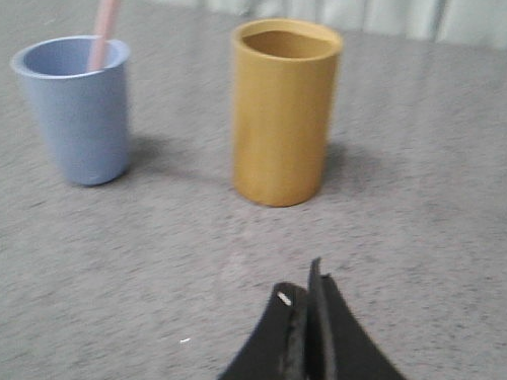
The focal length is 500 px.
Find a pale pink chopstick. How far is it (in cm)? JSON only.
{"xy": [106, 16], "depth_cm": 33.0}
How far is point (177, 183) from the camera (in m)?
0.436
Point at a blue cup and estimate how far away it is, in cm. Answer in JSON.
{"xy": [79, 106], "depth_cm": 36.9}
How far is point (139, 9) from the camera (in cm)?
77.9
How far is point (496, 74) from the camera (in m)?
0.658
